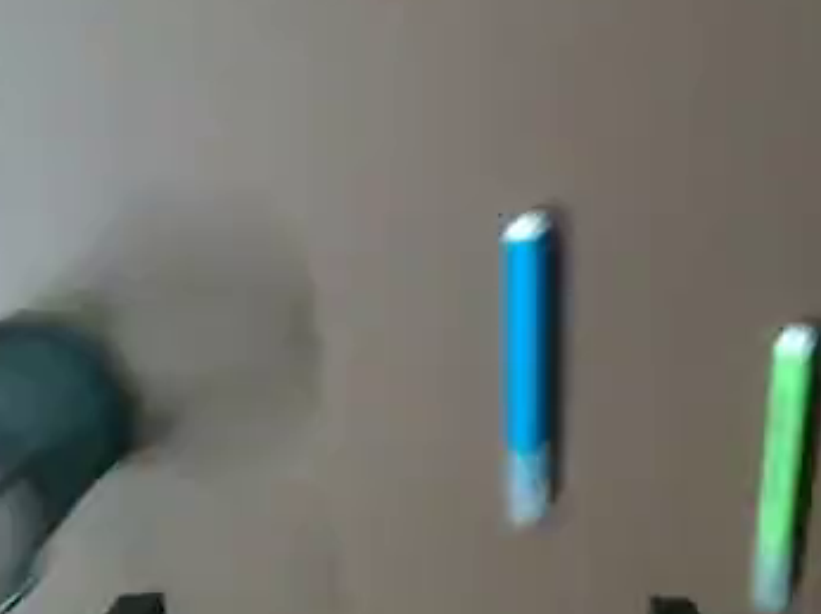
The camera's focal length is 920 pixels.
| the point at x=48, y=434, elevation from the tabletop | 0.046 m |
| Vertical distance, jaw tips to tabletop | 0.216 m |
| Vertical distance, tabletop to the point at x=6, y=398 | 0.046 m |
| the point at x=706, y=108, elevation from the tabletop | 0.000 m |
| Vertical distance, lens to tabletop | 0.348 m |
